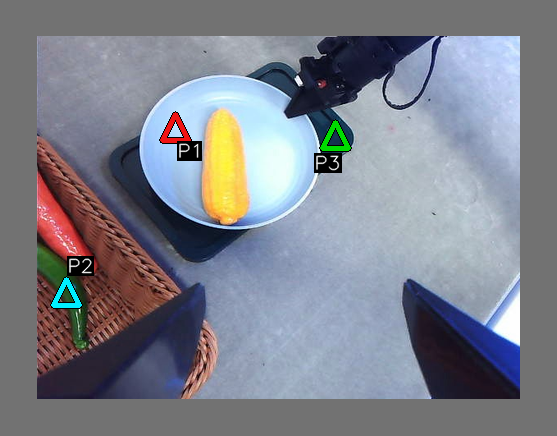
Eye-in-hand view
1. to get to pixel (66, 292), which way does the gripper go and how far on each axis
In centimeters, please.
21.3 left, 12.0 down, 17.7 forward
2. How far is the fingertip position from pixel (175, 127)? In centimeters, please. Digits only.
37.2
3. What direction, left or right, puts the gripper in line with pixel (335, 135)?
right
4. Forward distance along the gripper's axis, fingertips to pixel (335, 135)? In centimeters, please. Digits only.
40.0
